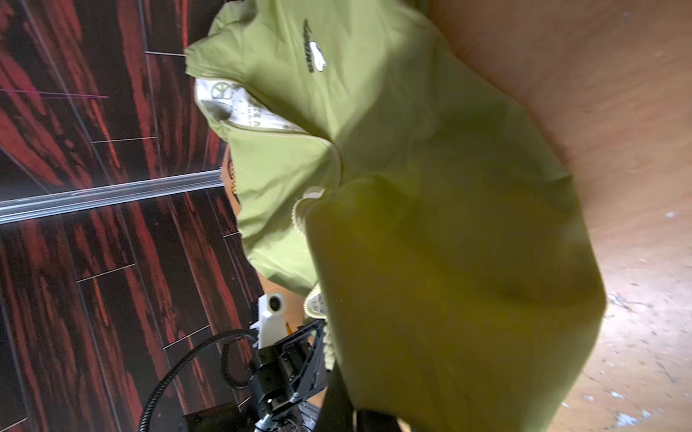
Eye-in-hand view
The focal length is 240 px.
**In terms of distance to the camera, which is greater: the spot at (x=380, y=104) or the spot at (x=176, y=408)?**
The spot at (x=176, y=408).

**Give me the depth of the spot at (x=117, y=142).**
539 mm.

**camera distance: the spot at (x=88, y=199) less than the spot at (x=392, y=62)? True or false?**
False.

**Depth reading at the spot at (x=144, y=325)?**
637 mm.

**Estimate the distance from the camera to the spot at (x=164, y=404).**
608 mm.

